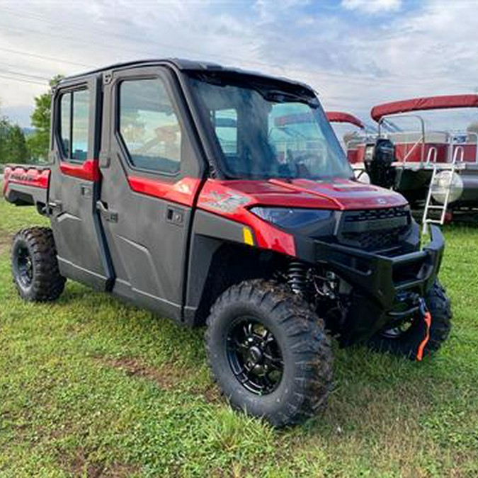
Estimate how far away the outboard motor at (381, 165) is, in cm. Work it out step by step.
Opposite edges: (379, 137), (380, 186)
Real size: about 36.8 cm
Apparent size = sqrt((380 - 379)^2 + (186 - 137)^2) = 49 px
Focal length: about 510 px
Distance from the camera = focal length * real size / apparent size = 510 * 36.8 / 49 = 383.0 cm
